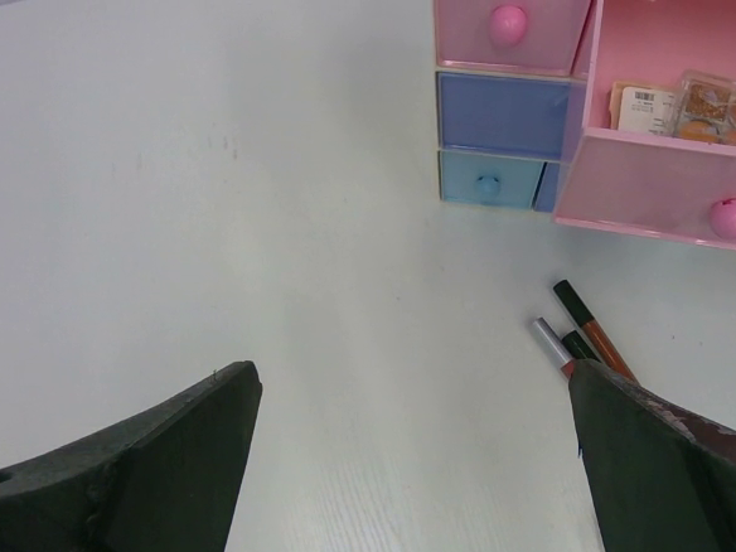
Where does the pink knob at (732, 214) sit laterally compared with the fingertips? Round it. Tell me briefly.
Close to 13 centimetres to the right.
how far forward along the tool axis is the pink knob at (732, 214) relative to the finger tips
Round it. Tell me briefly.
The pink knob at (732, 214): 9 centimetres.
